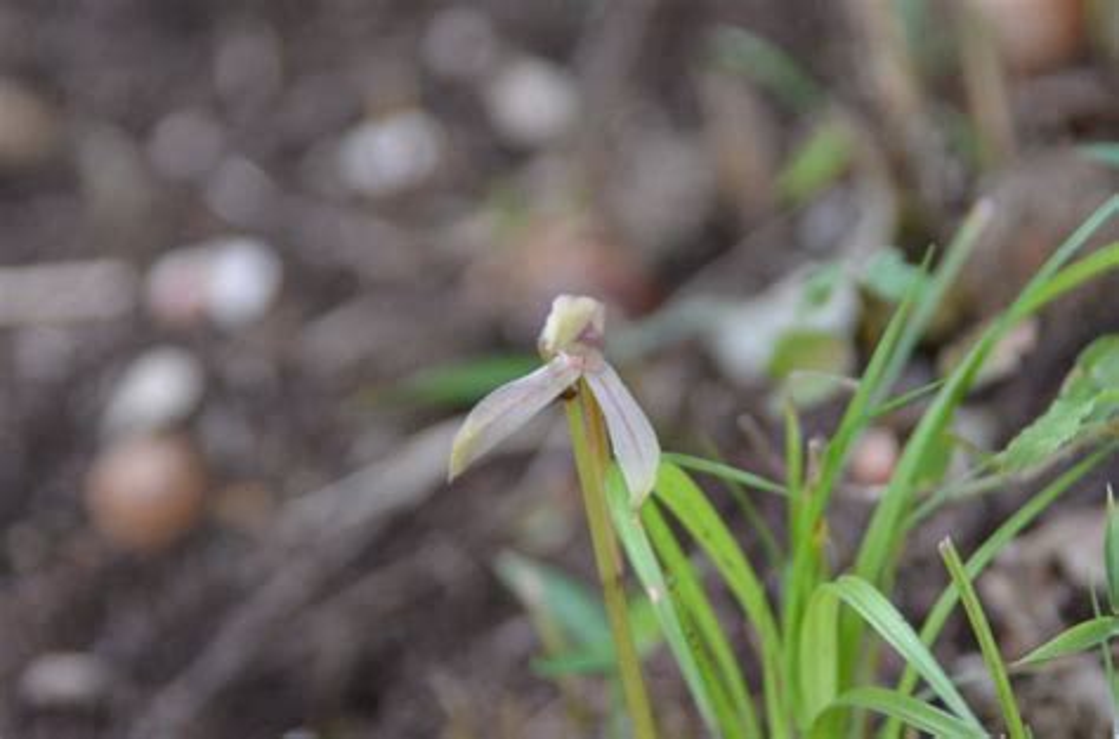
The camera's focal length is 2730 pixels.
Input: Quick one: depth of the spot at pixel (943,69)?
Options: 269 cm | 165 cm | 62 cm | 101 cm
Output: 62 cm
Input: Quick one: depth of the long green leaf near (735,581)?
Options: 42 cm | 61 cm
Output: 42 cm
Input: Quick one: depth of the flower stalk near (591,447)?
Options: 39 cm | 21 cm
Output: 39 cm
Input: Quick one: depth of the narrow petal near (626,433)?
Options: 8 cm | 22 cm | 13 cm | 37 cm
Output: 37 cm
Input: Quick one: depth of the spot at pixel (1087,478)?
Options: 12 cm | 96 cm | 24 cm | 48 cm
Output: 48 cm
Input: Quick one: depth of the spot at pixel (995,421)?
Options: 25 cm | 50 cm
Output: 50 cm
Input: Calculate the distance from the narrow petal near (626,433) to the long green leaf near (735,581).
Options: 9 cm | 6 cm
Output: 6 cm
